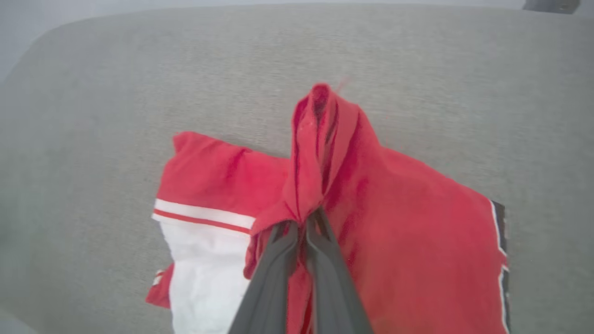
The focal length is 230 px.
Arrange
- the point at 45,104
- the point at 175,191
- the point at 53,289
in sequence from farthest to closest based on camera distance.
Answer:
the point at 45,104, the point at 53,289, the point at 175,191

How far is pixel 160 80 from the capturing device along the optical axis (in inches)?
11.74

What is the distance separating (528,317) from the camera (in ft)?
0.482

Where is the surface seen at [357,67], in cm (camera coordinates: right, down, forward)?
(6.6, -10.7, 24.9)

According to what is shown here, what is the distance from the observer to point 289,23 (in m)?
0.301

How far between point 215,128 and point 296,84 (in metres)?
0.100

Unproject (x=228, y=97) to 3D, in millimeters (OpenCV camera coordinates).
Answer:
(-78, -77, 261)

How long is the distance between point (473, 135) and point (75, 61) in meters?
0.593

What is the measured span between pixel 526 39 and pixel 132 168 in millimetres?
457

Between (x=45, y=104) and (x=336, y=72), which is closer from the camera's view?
(x=336, y=72)

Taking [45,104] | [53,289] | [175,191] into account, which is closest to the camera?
[175,191]

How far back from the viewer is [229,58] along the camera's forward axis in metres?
0.291

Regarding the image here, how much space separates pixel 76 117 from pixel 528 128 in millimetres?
527

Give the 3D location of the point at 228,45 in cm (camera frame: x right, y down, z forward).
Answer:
(-9.1, -15.9, 30.2)

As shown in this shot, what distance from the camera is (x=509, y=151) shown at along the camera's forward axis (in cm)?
18.9

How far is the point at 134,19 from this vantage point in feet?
1.309

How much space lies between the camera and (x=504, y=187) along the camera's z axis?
0.178 metres

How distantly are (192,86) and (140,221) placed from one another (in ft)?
0.548

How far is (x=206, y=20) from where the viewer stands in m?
0.343

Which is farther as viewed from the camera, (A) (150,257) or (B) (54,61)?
(B) (54,61)

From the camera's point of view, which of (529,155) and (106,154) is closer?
(529,155)

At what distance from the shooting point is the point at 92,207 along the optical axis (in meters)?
0.249

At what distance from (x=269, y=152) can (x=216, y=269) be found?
4.35 inches
